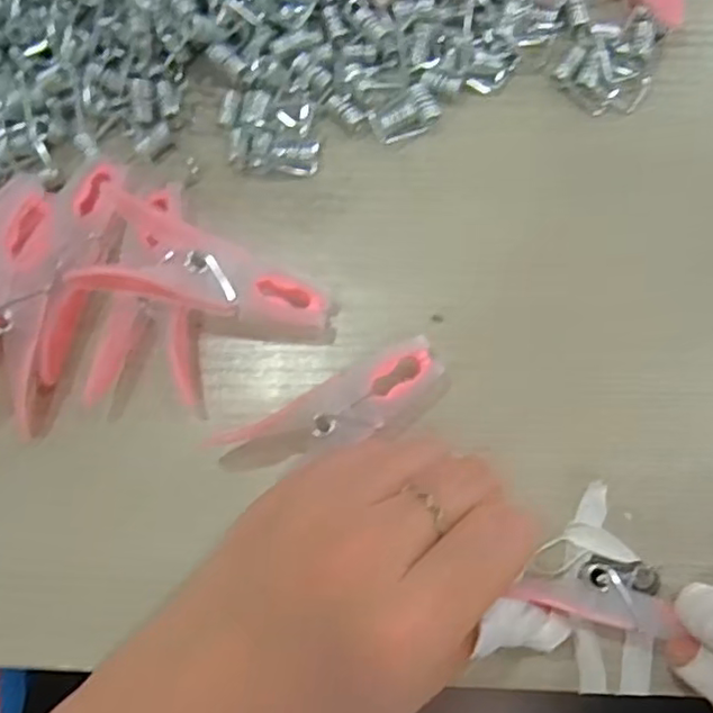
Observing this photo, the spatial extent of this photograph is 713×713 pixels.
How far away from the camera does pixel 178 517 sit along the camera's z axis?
22.7 cm

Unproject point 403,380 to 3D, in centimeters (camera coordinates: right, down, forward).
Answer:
(1.6, 1.0, 22.1)

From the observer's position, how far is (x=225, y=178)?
260 mm

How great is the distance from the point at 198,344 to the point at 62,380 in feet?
0.16

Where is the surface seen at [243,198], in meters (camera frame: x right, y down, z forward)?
(-0.038, -0.053, 0.257)

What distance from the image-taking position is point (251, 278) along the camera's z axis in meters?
0.23

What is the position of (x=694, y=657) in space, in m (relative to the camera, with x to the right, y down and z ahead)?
(0.089, 0.080, 0.164)

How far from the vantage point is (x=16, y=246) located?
0.23 metres

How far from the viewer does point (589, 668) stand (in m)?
0.20

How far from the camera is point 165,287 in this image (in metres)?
0.23

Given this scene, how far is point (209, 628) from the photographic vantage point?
0.17 m

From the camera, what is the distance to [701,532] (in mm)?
203

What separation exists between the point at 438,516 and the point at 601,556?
2.69 inches

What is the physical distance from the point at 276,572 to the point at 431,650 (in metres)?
0.04

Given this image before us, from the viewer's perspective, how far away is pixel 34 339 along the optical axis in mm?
237
